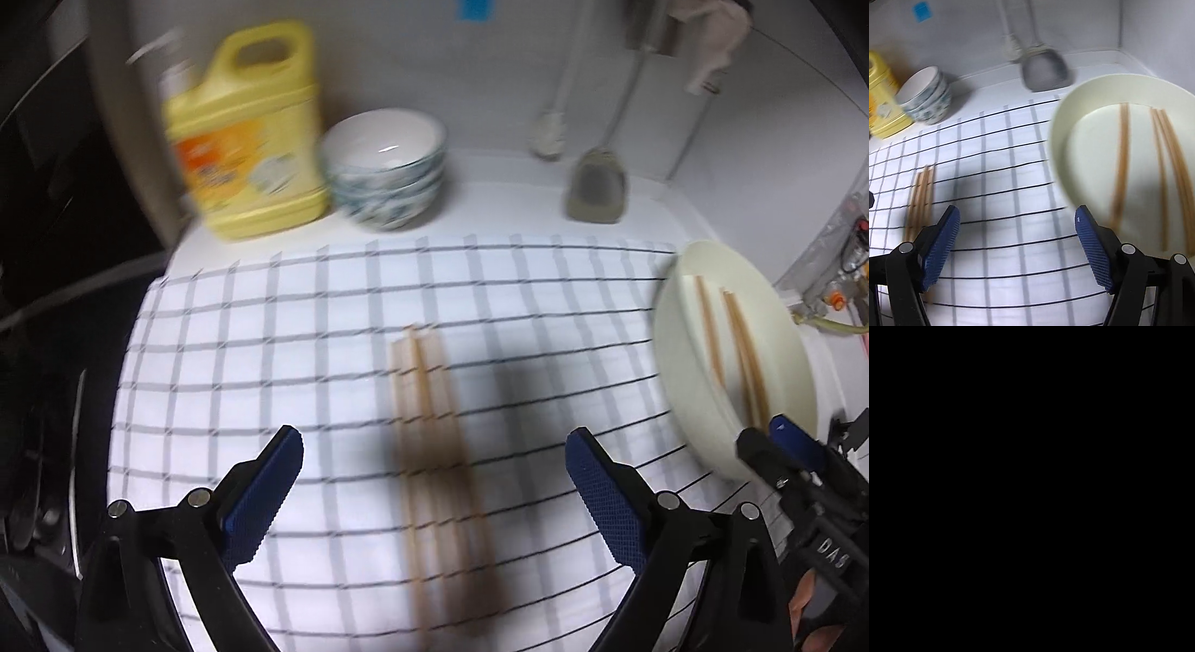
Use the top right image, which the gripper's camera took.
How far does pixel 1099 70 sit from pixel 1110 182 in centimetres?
32.2

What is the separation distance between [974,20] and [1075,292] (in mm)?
493

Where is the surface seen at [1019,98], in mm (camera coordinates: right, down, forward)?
(-26, -137, 395)

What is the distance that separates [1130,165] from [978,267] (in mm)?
237

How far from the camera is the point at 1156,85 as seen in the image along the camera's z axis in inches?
10.24

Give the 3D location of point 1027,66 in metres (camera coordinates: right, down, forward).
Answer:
(-0.007, -0.189, 0.348)

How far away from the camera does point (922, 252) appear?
6.6 centimetres

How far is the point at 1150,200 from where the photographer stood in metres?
0.205

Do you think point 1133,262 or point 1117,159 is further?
point 1117,159

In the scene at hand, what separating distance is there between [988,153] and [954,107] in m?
0.186

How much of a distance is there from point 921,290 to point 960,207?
0.721ft

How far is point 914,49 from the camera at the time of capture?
0.324 meters

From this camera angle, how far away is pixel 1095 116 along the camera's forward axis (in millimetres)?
294

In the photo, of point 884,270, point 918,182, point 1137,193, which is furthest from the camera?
point 918,182

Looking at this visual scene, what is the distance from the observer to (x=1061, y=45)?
0.398m

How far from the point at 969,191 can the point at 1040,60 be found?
27.2cm

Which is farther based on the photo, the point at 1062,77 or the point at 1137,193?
the point at 1062,77

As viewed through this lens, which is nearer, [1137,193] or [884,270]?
[884,270]

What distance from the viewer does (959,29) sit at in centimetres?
32.1

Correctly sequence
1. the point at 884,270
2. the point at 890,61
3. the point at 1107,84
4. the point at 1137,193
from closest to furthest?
the point at 884,270 < the point at 1137,193 < the point at 1107,84 < the point at 890,61

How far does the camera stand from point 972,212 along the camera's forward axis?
258 mm

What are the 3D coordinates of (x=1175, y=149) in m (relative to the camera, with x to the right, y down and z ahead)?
(0.217, -0.020, 0.234)

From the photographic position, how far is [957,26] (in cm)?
31.5
